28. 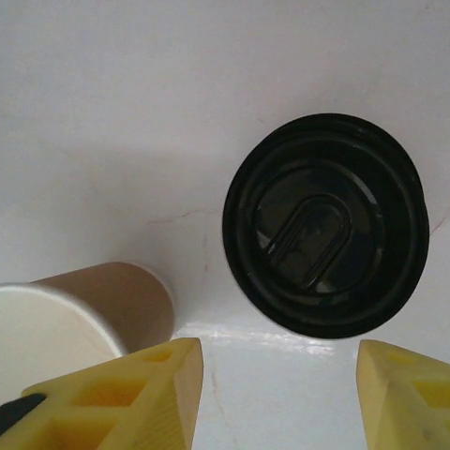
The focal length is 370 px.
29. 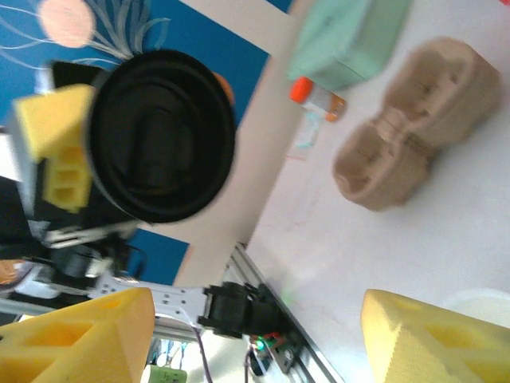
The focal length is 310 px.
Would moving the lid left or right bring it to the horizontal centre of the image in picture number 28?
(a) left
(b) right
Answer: a
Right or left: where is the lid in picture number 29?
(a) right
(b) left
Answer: b
